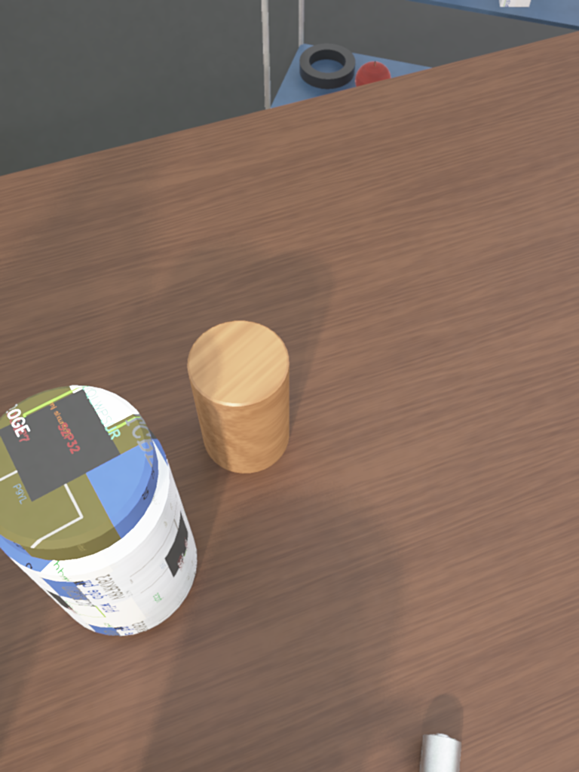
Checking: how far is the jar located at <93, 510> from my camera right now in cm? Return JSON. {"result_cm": 21.8}
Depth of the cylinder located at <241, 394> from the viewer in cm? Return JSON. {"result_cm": 29.0}
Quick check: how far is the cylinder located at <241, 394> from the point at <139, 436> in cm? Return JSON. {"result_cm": 6.7}
